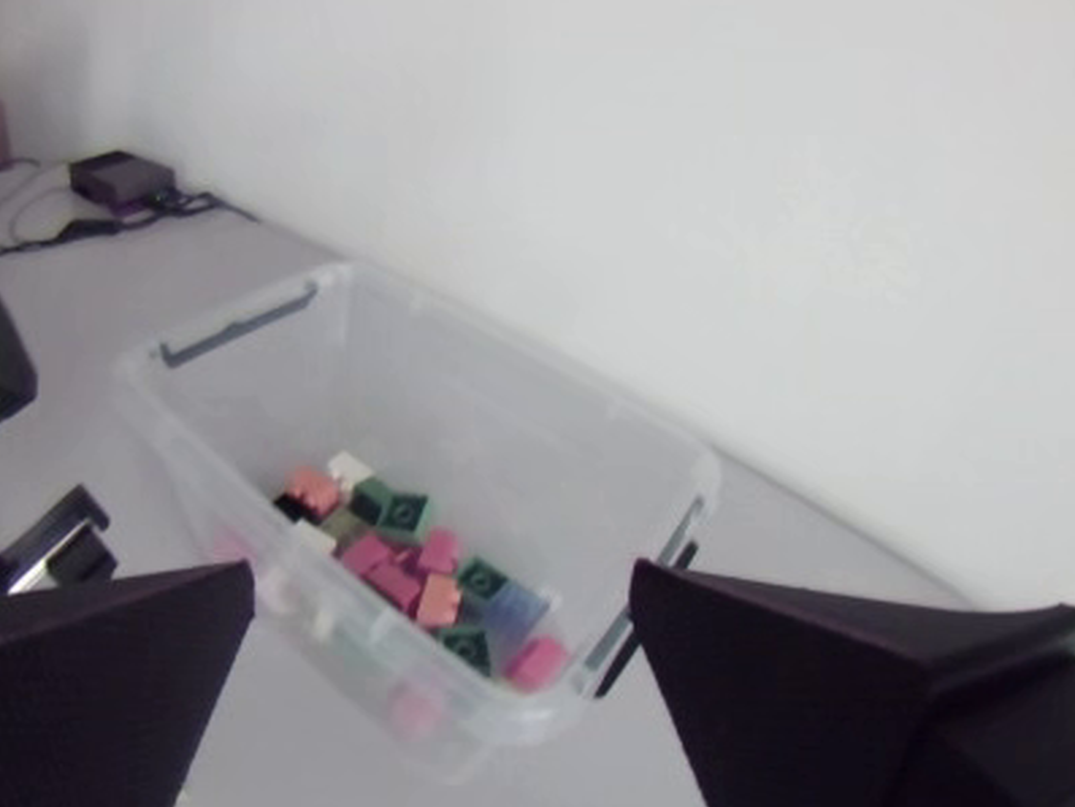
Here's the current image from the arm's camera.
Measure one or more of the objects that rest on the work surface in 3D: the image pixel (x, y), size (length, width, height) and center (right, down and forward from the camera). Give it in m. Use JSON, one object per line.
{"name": "clear plastic bin", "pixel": [564, 480], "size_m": [0.289, 0.200, 0.178], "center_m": [-0.088, 0.075, 0.336]}

